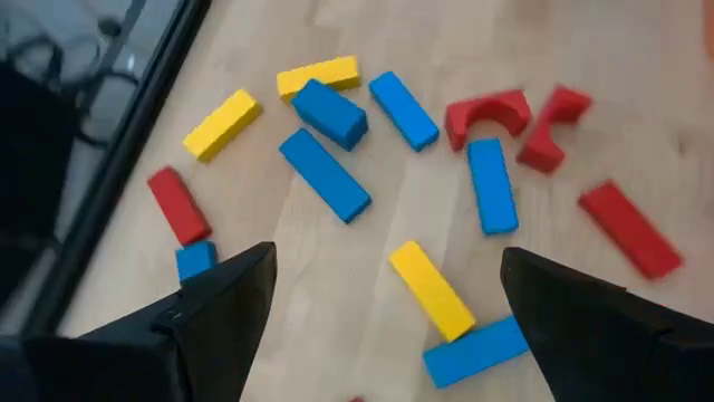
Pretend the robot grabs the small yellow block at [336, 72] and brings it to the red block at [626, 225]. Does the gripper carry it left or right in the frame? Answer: Right.
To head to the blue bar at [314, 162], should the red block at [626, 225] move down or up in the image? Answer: Up.
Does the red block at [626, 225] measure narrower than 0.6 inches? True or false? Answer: False.
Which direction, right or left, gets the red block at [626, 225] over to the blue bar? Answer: Left.
